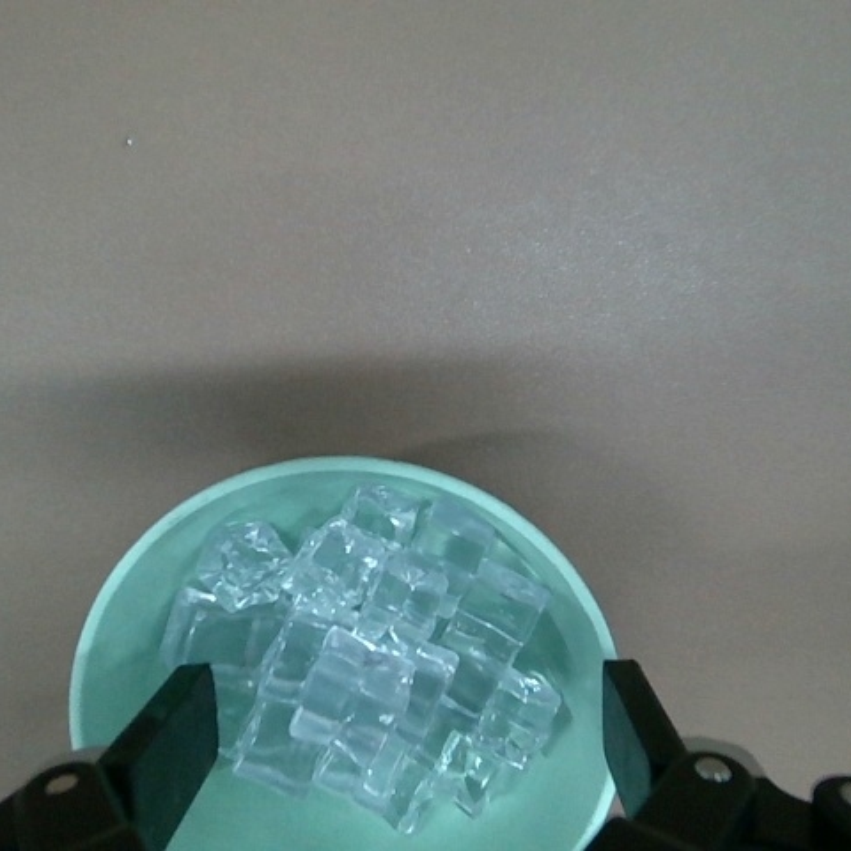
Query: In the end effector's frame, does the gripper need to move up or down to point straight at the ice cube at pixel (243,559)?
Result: up
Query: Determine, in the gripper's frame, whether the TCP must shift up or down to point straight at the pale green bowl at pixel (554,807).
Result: down
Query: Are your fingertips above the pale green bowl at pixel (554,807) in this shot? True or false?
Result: True.
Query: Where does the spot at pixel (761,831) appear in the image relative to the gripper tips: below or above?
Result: Below.
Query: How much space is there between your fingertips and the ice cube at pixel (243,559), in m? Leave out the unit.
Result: 0.055
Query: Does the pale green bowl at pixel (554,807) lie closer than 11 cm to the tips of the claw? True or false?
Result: True.
